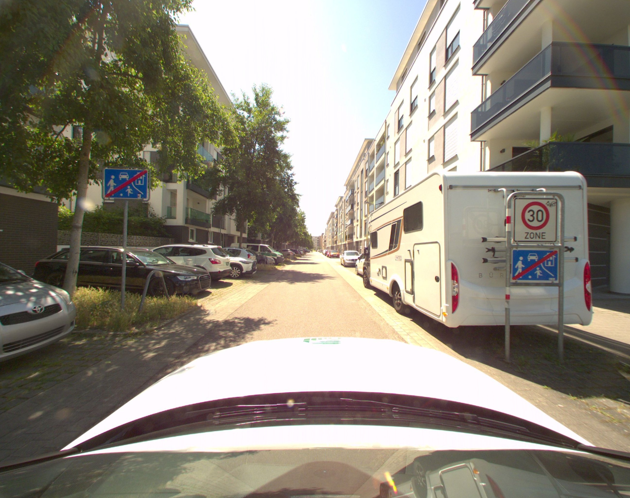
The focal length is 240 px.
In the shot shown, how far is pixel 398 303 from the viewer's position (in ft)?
18.5

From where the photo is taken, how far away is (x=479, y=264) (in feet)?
12.2

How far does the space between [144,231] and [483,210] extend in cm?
1827

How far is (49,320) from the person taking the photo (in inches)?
127

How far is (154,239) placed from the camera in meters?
19.1

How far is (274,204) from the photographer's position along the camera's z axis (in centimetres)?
1570

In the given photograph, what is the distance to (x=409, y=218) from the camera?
16.0 feet

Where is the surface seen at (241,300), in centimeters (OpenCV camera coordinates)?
(-219, 152, 712)

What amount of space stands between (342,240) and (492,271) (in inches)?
2395

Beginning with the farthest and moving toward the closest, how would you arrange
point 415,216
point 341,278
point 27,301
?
1. point 341,278
2. point 415,216
3. point 27,301

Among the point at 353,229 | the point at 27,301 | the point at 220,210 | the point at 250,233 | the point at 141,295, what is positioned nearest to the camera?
the point at 27,301

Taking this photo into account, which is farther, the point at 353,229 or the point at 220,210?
the point at 353,229

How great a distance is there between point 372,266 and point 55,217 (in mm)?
12937

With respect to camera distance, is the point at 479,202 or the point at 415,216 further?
the point at 415,216

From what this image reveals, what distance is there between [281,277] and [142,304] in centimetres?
767

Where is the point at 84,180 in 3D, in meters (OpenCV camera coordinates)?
(-5.38, -1.58, 5.60)

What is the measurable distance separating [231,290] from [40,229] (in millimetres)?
8070

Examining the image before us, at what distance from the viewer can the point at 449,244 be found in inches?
144

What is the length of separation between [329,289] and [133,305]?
19.2 ft

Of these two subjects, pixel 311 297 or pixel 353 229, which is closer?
pixel 311 297

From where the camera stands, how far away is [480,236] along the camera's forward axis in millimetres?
3609

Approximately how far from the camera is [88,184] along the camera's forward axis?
229 inches

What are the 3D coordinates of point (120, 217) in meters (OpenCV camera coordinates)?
(-11.12, -1.77, 13.72)
